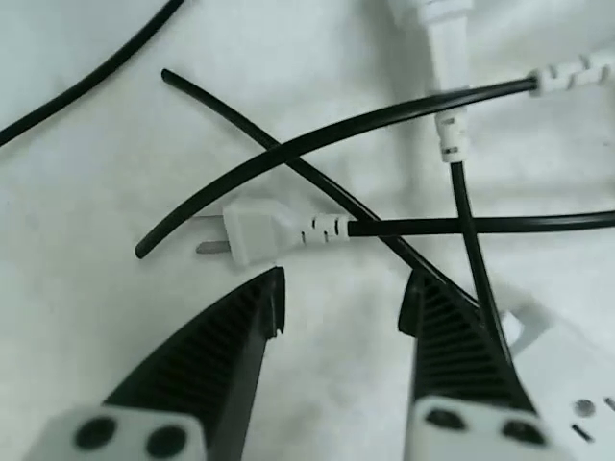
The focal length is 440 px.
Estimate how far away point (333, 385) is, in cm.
16.3
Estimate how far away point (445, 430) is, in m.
0.073
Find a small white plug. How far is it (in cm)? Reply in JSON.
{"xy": [263, 228], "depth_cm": 14.6}
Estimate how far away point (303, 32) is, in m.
0.139
